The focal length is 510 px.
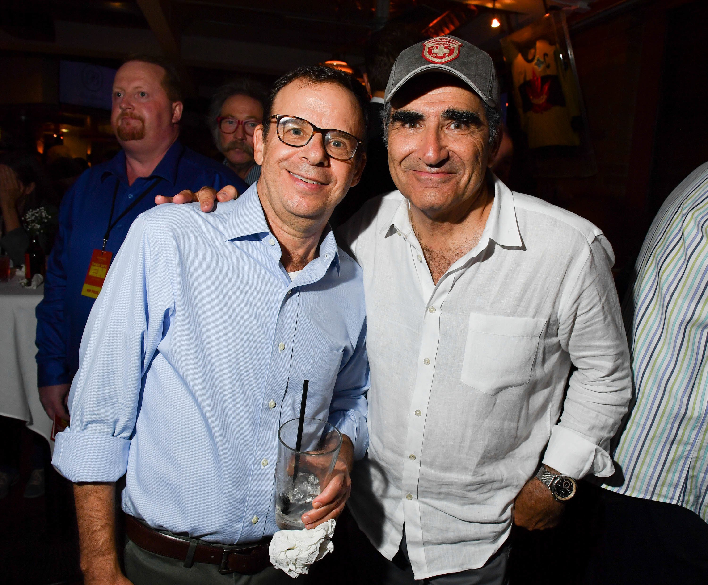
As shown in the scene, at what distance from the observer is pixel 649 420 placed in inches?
62.7

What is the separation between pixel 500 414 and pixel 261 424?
69 cm

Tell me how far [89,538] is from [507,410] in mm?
1161

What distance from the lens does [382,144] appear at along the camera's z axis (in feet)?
6.95

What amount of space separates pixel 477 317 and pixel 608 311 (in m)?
0.38

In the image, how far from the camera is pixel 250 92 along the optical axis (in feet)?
10.6

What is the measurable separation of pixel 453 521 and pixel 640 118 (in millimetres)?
3655

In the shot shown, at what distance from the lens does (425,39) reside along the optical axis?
177 centimetres

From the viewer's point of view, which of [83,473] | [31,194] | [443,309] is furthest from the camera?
[31,194]

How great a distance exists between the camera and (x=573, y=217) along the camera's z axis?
1.48 meters

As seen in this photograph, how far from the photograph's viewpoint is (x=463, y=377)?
1459 millimetres

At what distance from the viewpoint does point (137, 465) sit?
1.30 metres

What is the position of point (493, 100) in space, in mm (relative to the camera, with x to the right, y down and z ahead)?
(410, -564, 1485)

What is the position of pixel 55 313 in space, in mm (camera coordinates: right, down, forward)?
(-1372, 96, 2320)

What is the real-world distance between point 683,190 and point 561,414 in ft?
2.76

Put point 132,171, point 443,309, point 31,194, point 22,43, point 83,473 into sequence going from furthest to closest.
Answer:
point 22,43 > point 31,194 > point 132,171 > point 443,309 > point 83,473

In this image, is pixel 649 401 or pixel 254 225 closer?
pixel 254 225

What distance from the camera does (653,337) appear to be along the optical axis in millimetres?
1583

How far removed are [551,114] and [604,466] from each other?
3448 millimetres

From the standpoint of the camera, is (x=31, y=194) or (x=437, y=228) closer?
(x=437, y=228)

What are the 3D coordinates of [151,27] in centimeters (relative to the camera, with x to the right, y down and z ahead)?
(-261, -341, 650)

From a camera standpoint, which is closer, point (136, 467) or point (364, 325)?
point (136, 467)

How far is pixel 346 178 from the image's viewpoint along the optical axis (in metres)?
1.44
